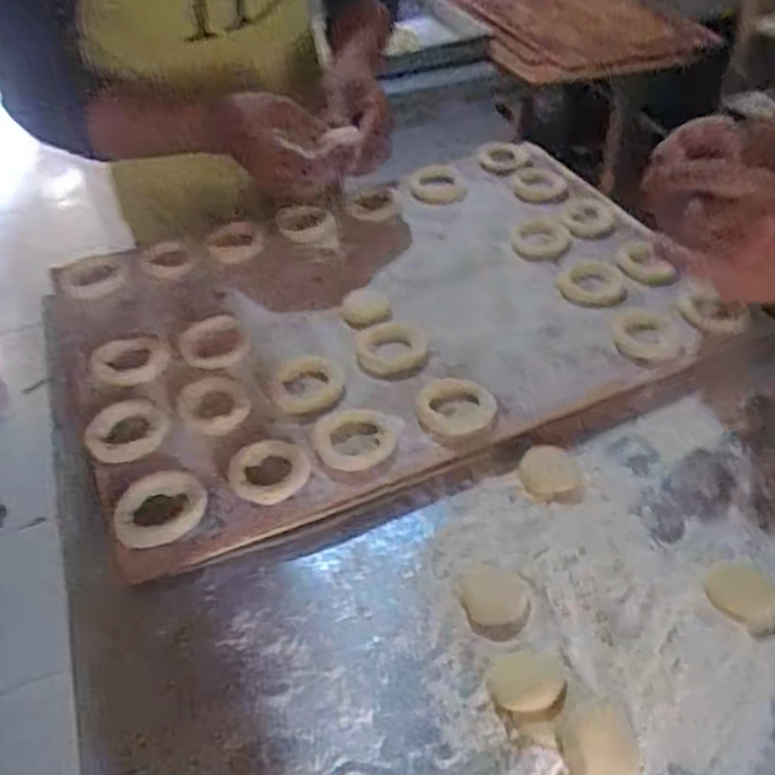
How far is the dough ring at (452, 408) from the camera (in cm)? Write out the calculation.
Edge pixels: (416, 408), (498, 408)
Actual span ≈ 6.8 cm
Span in the image = 498 - 416 = 82 px
Focal length ≈ 750 px
Depth = focal length * actual span / span in the image = 750 * 6.8 / 82 = 62.2 cm
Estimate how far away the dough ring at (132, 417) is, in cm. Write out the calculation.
Edge pixels: (84, 431), (168, 431)
Actual span ≈ 6.8 cm
Span in the image = 168 - 84 = 84 px
Depth = focal length * actual span / span in the image = 750 * 6.8 / 84 = 60.7 cm
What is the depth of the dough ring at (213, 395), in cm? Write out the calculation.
Edge pixels: (177, 405), (250, 405)
Actual span ≈ 6.2 cm
Span in the image = 250 - 177 = 73 px
Depth = focal length * actual span / span in the image = 750 * 6.2 / 73 = 63.7 cm
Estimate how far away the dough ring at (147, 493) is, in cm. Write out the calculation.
Edge pixels: (114, 509), (205, 509)
Actual span ≈ 6.8 cm
Span in the image = 205 - 114 = 91 px
Depth = focal length * actual span / span in the image = 750 * 6.8 / 91 = 56.0 cm
